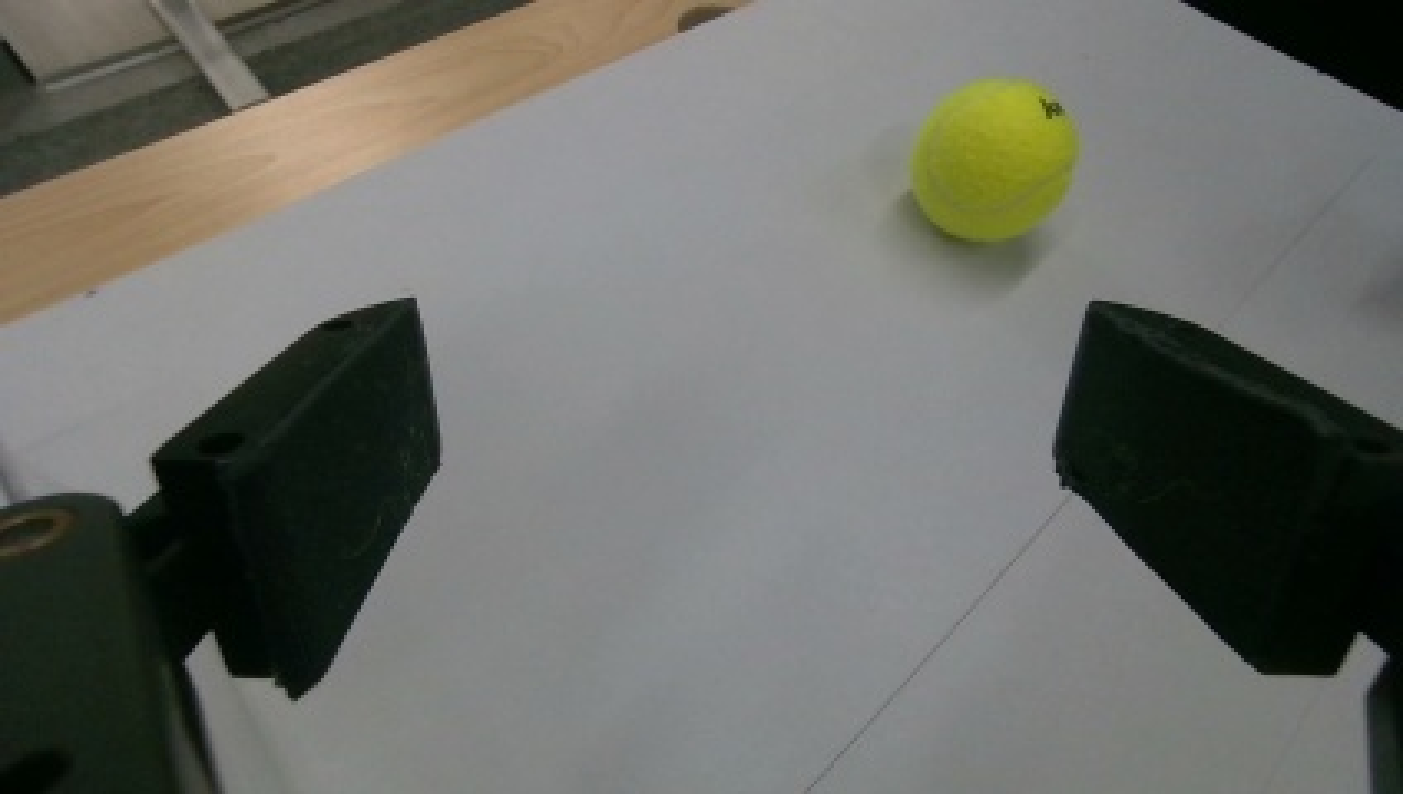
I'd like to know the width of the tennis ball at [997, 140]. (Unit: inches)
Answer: About 2.5in
